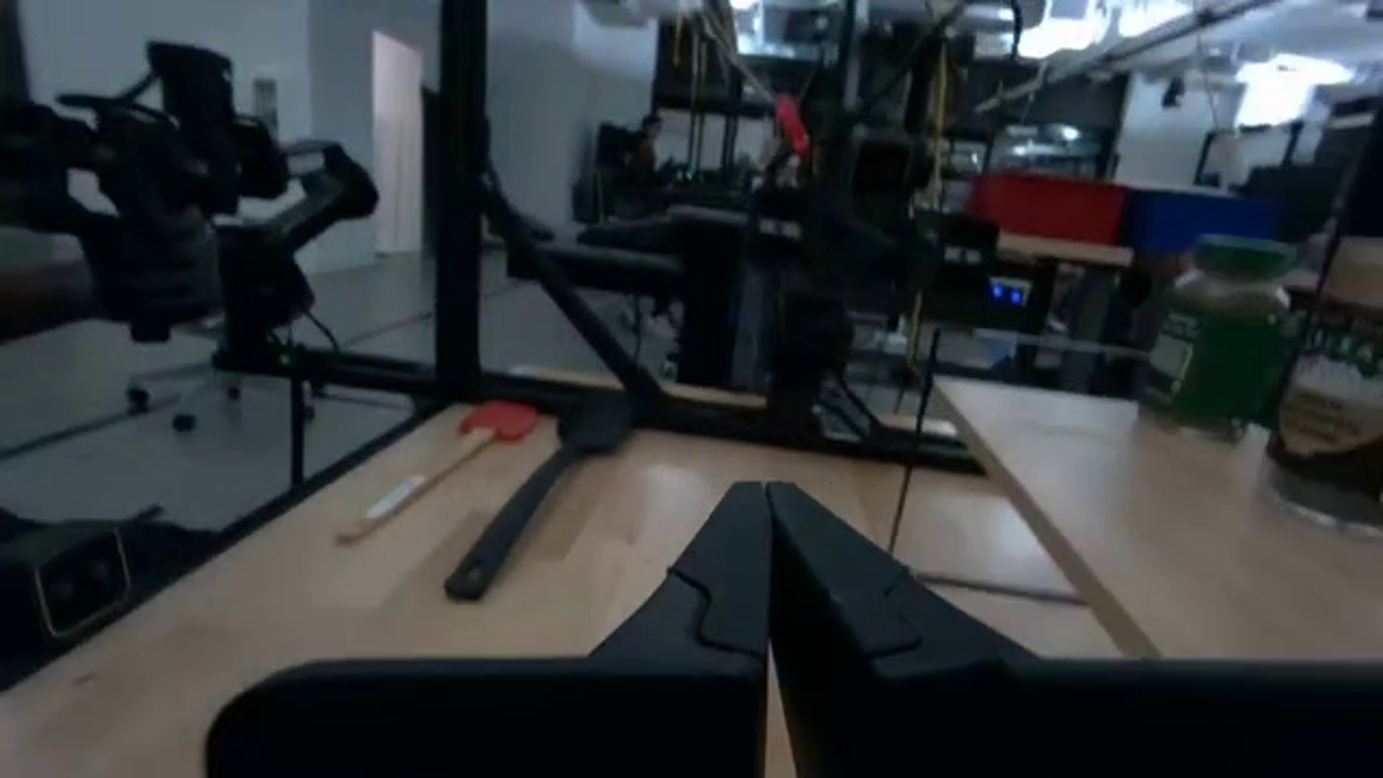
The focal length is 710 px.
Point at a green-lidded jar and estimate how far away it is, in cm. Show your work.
Position in the image: (1222, 346)
Edges: (1195, 434), (1255, 240)
Size in pixels = √((1255 - 1195)² + (434 - 240)²) = 203 px
True size ≈ 10.6 cm
Distance = focal length · true size / size in pixels = 710 · 10.6 / 203 = 37.1 cm
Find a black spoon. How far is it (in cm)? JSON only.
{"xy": [593, 428], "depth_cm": 67.1}
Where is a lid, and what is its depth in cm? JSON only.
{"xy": [1245, 258], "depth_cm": 36.0}
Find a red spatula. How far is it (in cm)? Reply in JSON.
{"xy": [502, 420], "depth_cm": 70.6}
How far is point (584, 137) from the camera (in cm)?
472.5
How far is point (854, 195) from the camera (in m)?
0.535
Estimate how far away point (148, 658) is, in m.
0.343
